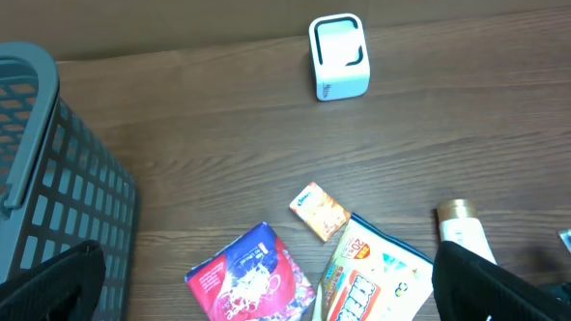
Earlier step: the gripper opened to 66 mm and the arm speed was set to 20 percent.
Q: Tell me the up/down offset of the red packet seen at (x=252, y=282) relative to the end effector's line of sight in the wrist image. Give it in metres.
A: down 0.258 meters
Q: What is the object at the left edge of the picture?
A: A blue-grey plastic basket
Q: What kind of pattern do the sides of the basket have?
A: A grid of small openings
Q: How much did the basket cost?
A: Can't tell from the photo
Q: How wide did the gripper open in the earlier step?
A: 66 mm
